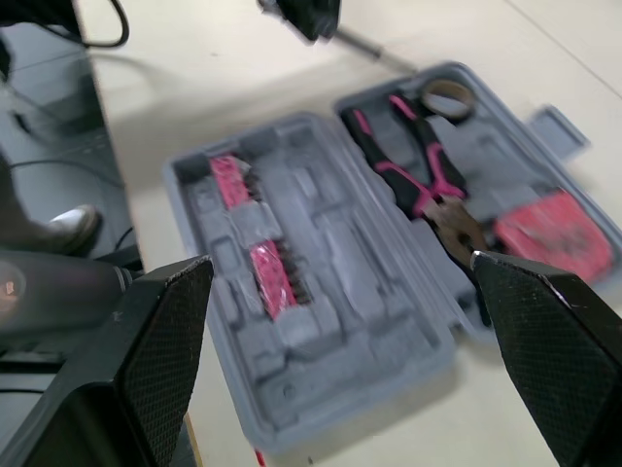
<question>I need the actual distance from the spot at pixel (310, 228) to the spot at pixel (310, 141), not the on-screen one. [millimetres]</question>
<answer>72 millimetres.</answer>
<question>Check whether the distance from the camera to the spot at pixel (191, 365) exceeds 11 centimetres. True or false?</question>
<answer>False.</answer>
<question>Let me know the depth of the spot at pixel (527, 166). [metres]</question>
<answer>0.261 metres.</answer>
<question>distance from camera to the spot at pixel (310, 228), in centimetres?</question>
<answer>25.0 centimetres.</answer>
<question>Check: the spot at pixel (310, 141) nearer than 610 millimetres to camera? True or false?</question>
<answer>True.</answer>
